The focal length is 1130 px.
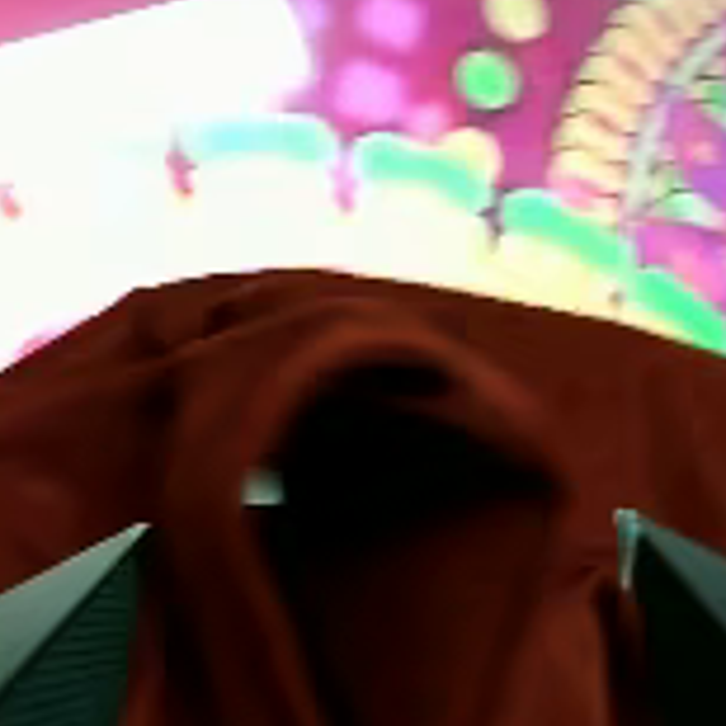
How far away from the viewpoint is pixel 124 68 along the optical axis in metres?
0.361

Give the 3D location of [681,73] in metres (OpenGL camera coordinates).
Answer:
(0.122, 0.112, -0.439)

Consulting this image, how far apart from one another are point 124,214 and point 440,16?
137 millimetres

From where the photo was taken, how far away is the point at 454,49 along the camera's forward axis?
40.5 cm

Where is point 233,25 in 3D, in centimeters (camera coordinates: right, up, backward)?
(-4.3, 11.1, -37.6)

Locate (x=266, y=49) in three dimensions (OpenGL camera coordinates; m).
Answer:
(-0.032, 0.104, -0.379)

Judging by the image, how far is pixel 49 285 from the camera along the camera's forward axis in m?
0.344

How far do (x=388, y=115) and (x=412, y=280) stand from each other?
0.190ft

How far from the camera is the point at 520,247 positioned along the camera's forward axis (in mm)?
403

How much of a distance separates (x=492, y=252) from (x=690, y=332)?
8.6cm

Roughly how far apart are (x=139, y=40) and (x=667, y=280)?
0.679 ft

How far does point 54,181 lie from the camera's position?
349 mm

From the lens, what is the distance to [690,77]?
440 mm

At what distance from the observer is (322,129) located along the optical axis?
1.256ft

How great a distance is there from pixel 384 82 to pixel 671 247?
12.6 cm

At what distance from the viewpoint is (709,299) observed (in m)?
0.429

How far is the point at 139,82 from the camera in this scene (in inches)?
14.26

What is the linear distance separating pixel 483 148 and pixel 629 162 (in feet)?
0.201
